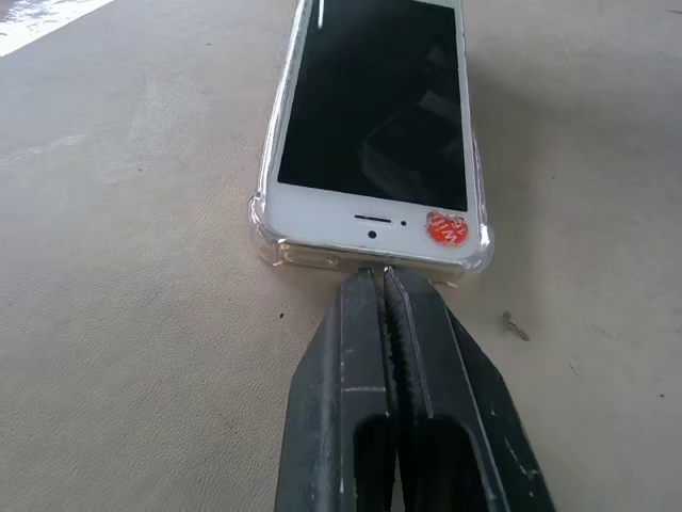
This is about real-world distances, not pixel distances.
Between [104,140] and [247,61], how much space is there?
6.2 cm

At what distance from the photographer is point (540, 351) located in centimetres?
9.7

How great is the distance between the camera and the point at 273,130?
0.115 meters

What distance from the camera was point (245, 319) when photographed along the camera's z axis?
3.93 inches

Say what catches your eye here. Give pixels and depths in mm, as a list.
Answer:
- white smartphone [373,127]: 123 mm

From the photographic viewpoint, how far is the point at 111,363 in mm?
90

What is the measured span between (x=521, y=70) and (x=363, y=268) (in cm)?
13.2

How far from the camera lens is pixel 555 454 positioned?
9.2 centimetres

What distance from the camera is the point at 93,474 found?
0.078m

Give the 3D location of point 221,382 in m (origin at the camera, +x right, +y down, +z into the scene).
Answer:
(-0.026, 0.027, 0.090)

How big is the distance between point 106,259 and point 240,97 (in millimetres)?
74

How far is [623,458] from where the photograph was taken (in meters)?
0.092

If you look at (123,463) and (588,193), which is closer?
(123,463)

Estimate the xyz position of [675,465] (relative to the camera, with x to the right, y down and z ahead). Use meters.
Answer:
(0.074, 0.047, 0.092)

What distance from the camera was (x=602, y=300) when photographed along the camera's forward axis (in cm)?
11.8

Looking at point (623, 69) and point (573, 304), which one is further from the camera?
point (623, 69)

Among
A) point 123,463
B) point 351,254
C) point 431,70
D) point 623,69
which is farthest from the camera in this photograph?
point 623,69

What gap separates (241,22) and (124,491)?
0.566 feet
